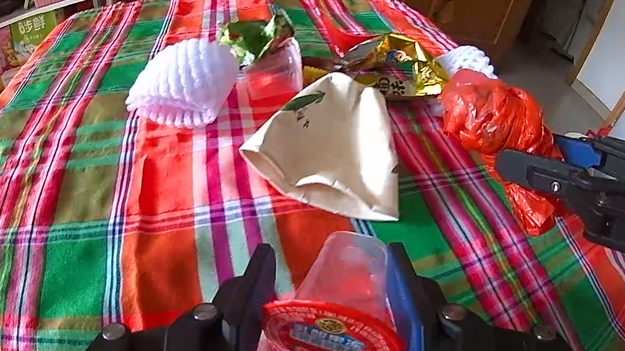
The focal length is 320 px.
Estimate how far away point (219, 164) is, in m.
0.183
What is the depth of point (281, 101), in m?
0.234
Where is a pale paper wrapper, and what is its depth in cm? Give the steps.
Position in the image: (325, 151)
Edges: (289, 102), (398, 215)
Span in pixels = √((398 − 289)² + (215 − 102)²) = 157 px
Physical span ≈ 9.0 cm
Depth = focal length × physical span / span in pixels = 320 × 9.0 / 157 = 18.3 cm
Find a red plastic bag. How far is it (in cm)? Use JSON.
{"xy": [491, 116], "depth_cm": 15.3}
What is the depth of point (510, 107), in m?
0.151
